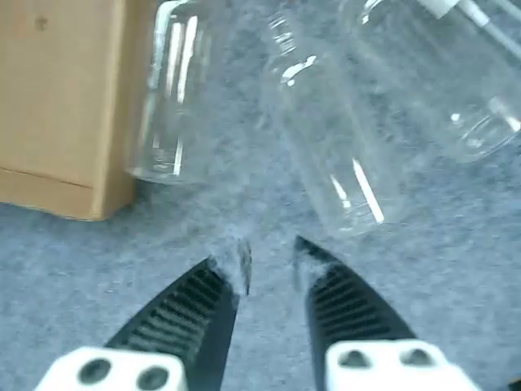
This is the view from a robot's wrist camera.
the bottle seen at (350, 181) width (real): 43 mm
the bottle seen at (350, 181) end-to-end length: 128 mm
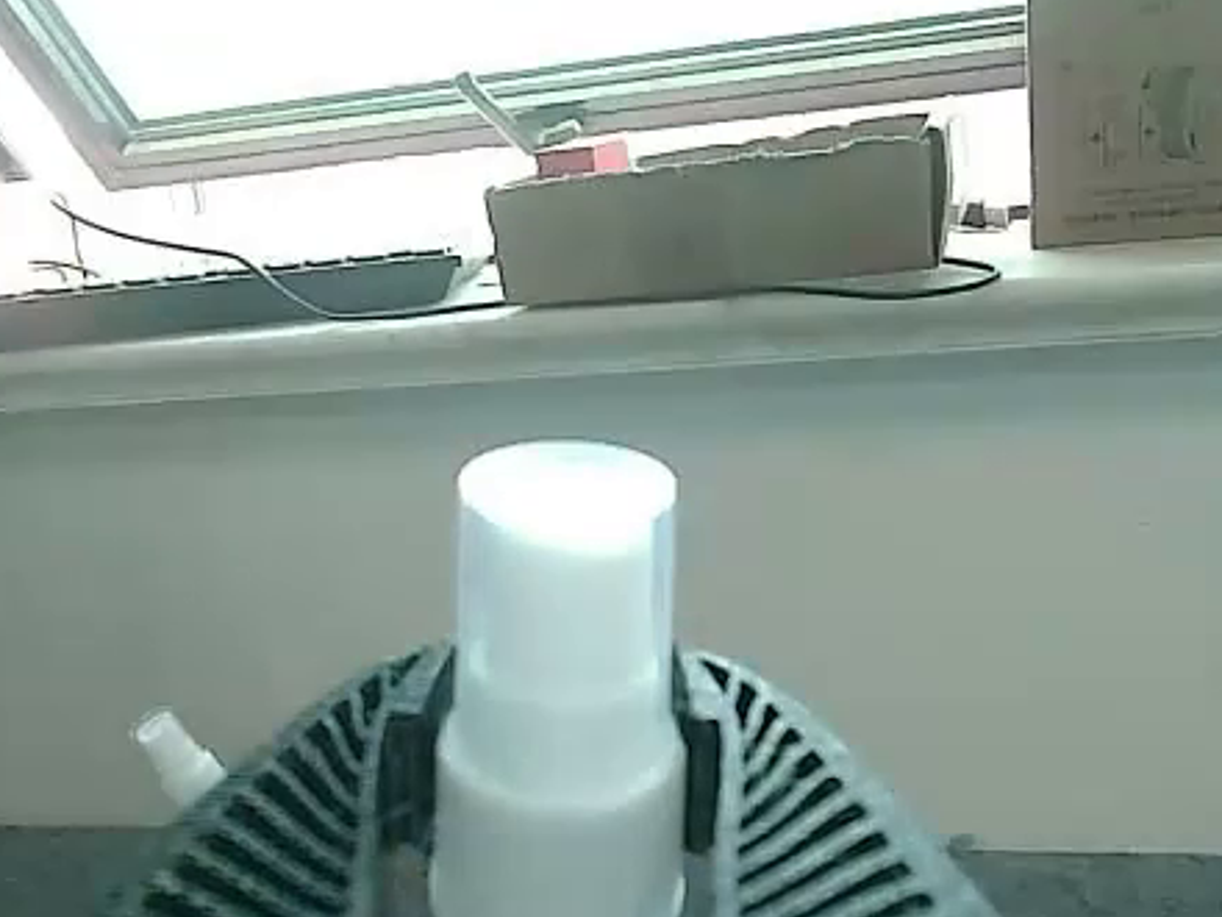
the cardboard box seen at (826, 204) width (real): 54 mm
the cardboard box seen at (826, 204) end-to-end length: 176 mm
